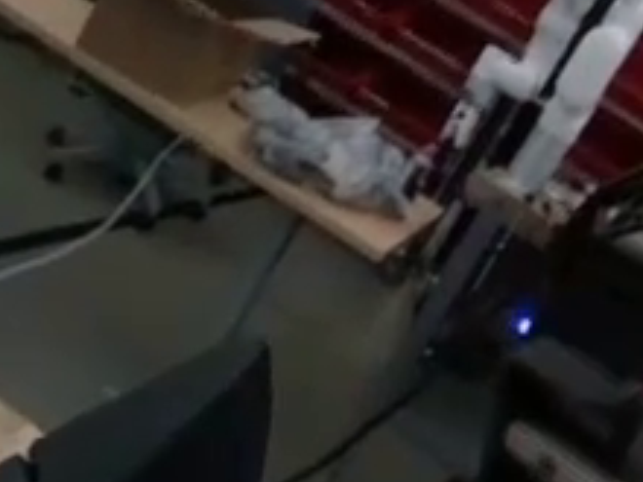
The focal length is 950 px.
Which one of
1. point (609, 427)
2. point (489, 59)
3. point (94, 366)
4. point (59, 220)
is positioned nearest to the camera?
point (609, 427)

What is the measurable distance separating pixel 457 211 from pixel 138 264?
4.331 ft

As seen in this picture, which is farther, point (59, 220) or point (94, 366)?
point (59, 220)

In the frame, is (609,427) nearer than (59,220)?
Yes

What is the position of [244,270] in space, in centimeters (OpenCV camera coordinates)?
(-28.1, 10.9, 372.2)

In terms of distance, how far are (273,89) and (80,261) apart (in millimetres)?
976

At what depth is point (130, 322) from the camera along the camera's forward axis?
2.958 m

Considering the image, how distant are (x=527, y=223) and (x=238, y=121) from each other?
2.414 feet

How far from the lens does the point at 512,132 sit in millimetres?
2259

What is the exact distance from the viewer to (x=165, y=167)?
12.625ft

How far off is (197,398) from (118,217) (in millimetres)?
3343

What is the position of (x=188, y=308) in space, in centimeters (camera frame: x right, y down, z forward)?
(-42.1, 21.8, 321.7)

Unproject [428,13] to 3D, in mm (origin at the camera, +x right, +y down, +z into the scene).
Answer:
(501, -1056, 4340)

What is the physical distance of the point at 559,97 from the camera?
2.147 meters

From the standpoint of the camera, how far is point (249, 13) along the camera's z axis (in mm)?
2346

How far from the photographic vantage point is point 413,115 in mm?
4328

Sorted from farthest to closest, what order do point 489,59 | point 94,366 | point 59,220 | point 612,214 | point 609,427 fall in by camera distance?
point 59,220 > point 94,366 > point 489,59 > point 612,214 > point 609,427

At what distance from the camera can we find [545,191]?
88.10 inches

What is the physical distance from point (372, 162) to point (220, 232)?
1.818 m

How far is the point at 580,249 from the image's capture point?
0.541m

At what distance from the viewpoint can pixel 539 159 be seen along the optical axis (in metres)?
2.197

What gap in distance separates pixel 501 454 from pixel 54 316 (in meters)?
2.623
